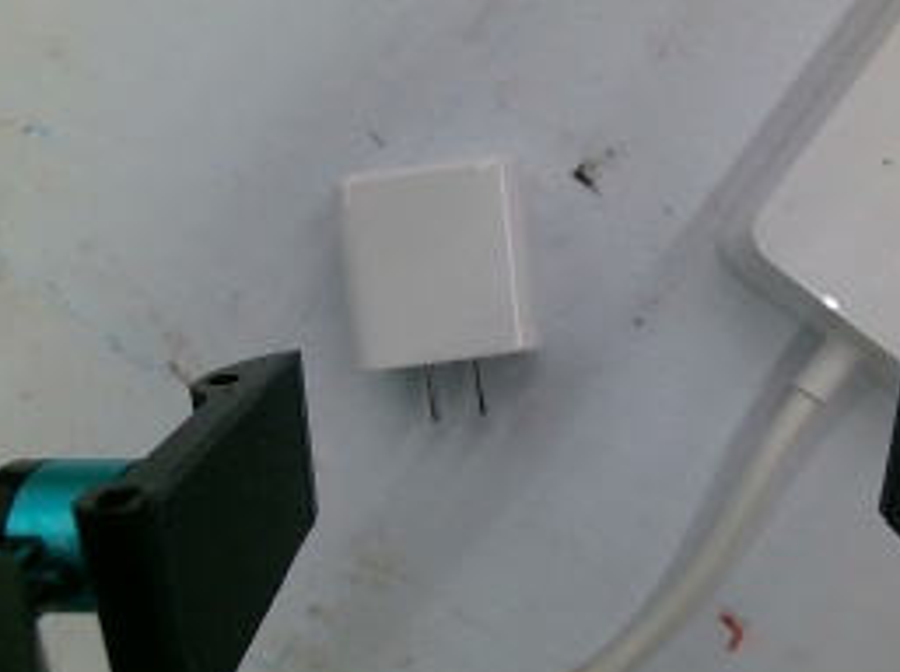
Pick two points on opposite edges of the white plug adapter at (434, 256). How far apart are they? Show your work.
Actual span ~ 5.0 cm
Opposite edges: (422, 165), (450, 363)
Span in pixels = sqrt((450 - 422)**2 + (363 - 165)**2) = 200 px
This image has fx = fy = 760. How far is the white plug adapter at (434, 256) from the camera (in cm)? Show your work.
Depth = focal length * actual span / span in pixels = 760 * 5.0 / 200 = 19.0 cm
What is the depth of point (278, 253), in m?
0.21
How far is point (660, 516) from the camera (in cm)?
21.5
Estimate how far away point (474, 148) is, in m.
0.21
